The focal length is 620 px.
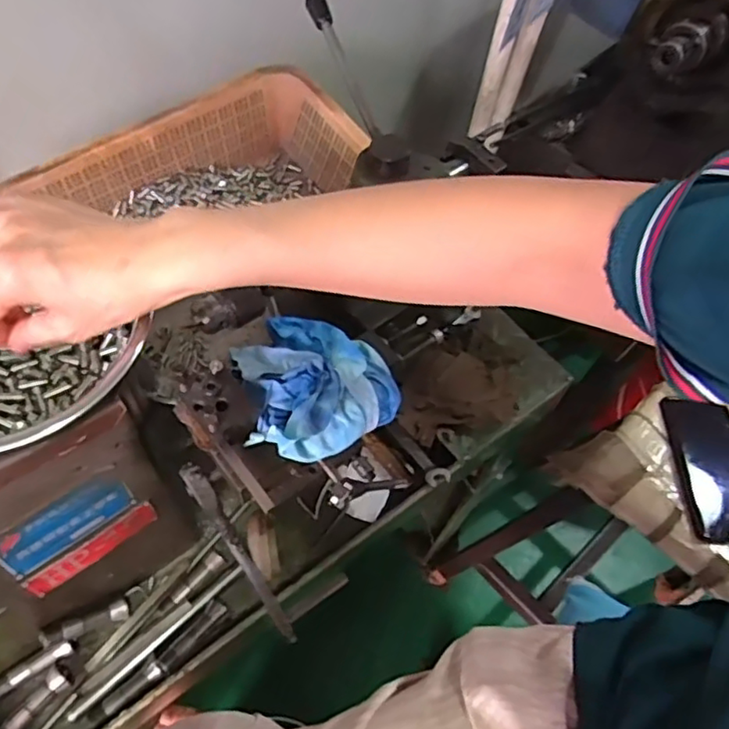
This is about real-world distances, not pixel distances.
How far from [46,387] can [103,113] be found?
1.766 ft

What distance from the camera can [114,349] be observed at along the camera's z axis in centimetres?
37.0

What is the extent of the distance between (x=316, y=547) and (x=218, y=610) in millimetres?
115

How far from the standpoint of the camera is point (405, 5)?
129.9cm

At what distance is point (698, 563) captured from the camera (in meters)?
0.656

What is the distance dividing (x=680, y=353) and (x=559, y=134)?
0.774m

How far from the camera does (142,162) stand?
0.728 meters

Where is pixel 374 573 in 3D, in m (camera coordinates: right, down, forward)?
(0.014, 0.427, 1.258)

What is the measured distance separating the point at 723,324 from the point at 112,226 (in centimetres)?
28.6

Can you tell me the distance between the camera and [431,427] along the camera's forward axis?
65.8cm

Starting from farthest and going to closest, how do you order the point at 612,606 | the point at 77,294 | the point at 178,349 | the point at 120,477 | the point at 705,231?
the point at 612,606 > the point at 178,349 > the point at 120,477 > the point at 77,294 > the point at 705,231

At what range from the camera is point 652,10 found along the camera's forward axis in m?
0.744

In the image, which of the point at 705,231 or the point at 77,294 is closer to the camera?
the point at 705,231

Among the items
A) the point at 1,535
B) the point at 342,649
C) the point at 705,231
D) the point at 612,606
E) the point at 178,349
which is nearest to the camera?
the point at 705,231

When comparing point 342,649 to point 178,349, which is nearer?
point 178,349

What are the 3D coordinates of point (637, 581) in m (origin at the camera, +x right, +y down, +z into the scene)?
(0.551, 0.450, 1.325)

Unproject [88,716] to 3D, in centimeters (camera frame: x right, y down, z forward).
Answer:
(-24.3, 30.9, 51.4)

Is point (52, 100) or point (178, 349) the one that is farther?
point (52, 100)

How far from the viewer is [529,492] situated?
1399mm

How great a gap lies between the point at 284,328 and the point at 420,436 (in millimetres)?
234

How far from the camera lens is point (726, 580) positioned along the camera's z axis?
0.647 m

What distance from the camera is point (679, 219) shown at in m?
0.276

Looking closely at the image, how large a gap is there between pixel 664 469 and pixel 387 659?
747 mm
